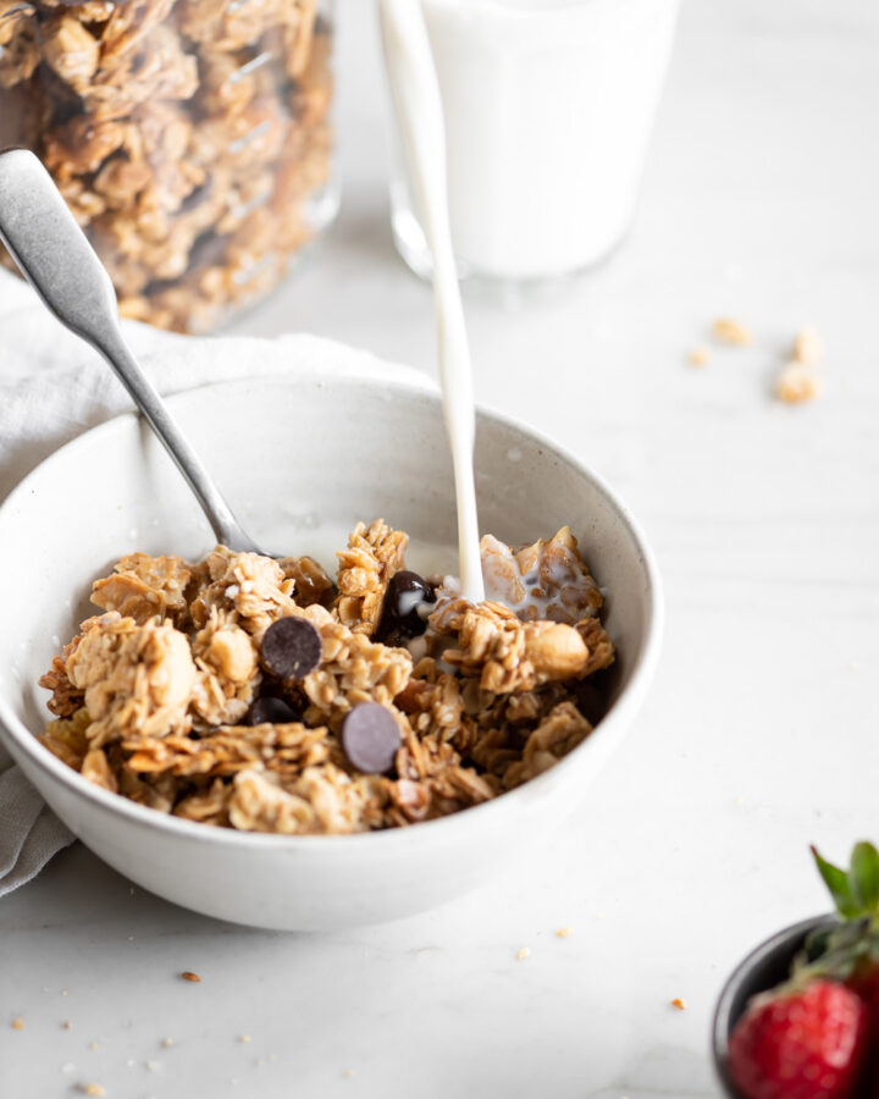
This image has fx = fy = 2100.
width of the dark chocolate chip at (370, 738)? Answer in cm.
1.1cm

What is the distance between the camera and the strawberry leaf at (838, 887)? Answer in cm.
36.8cm

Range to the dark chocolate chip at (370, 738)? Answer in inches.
15.6in

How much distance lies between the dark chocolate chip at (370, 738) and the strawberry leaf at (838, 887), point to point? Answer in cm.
9.0cm

